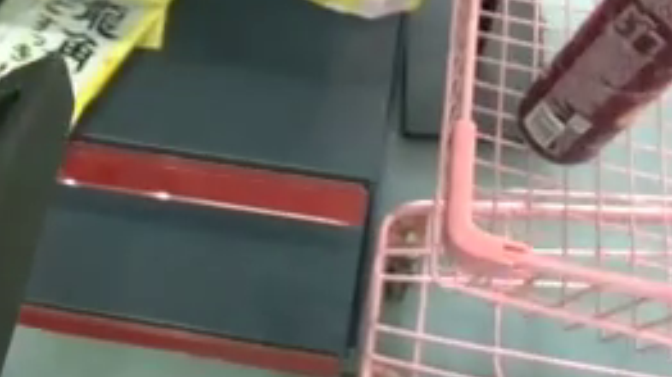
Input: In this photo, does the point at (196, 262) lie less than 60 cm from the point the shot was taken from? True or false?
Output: false
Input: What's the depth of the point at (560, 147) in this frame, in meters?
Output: Close to 0.577 m.
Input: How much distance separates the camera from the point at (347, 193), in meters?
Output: The point at (347, 193) sits about 0.698 m away.
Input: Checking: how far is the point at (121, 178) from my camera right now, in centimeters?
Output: Estimated at 71.1 cm.
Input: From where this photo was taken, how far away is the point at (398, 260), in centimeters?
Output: Around 111.5 cm.
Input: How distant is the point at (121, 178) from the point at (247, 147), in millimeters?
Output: Roughly 111 mm in a straight line.
